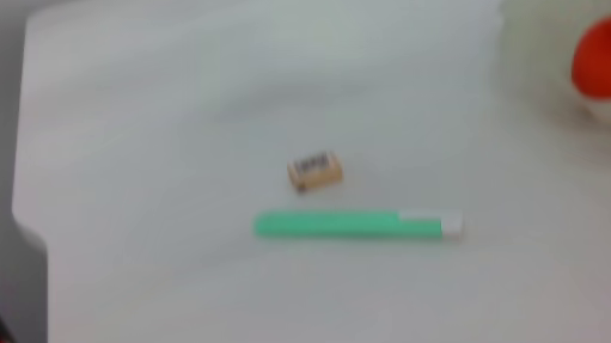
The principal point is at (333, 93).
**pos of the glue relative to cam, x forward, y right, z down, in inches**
16.8, 0.5, 3.0

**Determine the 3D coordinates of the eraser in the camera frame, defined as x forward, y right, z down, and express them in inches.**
18.5, -0.5, 2.0

